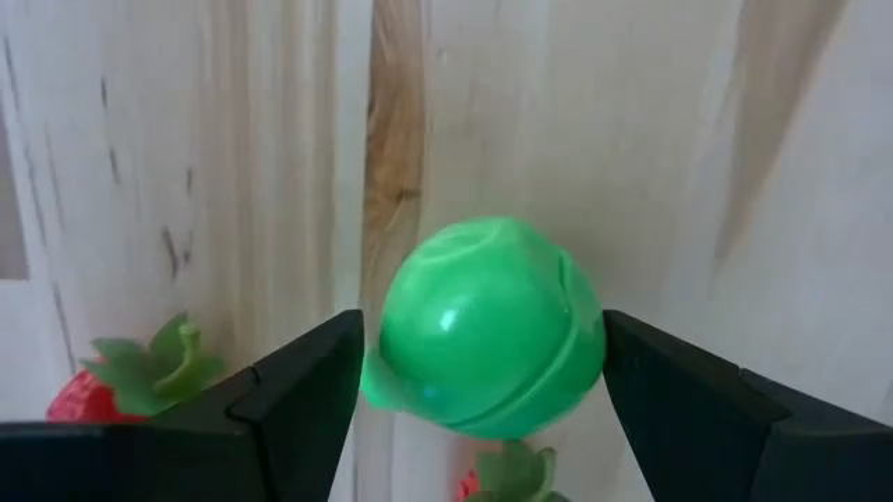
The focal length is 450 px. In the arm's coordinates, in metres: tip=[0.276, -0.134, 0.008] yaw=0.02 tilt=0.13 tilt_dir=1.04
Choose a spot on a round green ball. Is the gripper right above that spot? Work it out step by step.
Round green ball: pixel (482, 328)
Going straight down, the gripper lands at: (491, 333)
Gap right in the image: about -0.005 m
Gap up in the image: about 0.010 m
Image right, in the arm's axes = (cos(yaw), sin(yaw)) = (cos(0.02), sin(0.02)) = (1.000, 0.020)
Image up, in the arm's axes = (-sin(yaw), cos(yaw)) = (-0.020, 1.000)
Move = gap right * image right + gap up * image up = -0.005 * (1.000, 0.020) + 0.010 * (-0.020, 1.000) = (-0.005, 0.010) m
Target = tip + move = (0.276, -0.134) + (-0.005, 0.010) = (0.271, -0.124) m
Length of the move = sqrt((-0.005)^2 + 0.010^2) = 0.011 m
Lined up (within 0.02 m)? 0.011 < 0.02, so yes
